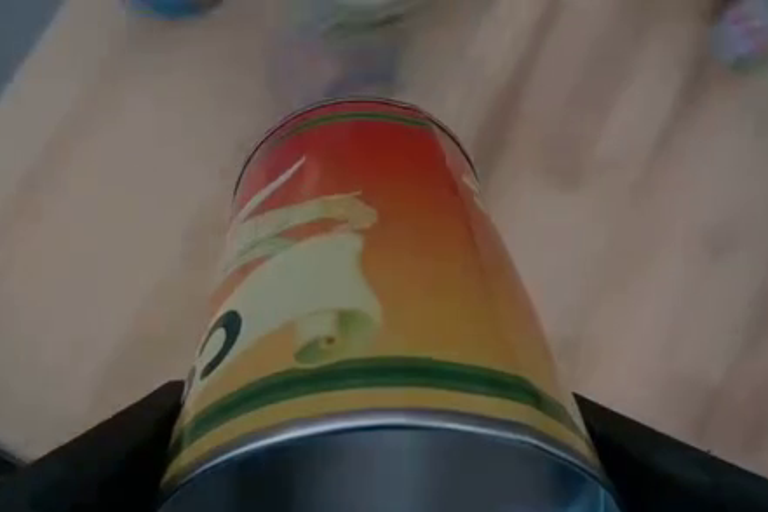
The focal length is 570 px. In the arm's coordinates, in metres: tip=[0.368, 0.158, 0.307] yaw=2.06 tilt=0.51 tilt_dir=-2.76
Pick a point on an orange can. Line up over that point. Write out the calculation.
Orange can: at (387, 490)
Where the gripper would land: (376, 417)
Error right in the image ≈ 0.002 m
Error up in the image ≈ -0.013 m
Image right, in the arm's axes = (cos(yaw), sin(yaw)) = (cos(2.06), sin(2.06)) = (-0.470, 0.883)
Image up, in the arm's axes = (-sin(yaw), cos(yaw)) = (-0.883, -0.470)
Move = error right · image right + error up · image up = 0.002 · (-0.470, 0.883) + (-0.013) · (-0.883, -0.470) = (0.011, 0.008) m
New position = tip + move = (0.368, 0.158) + (0.011, 0.008) = (0.379, 0.166) m
Distance to move = √(0.011² + 0.008²) = 0.014 m
Already lined up (within 0.02 m)? 0.014 < 0.02, so yes
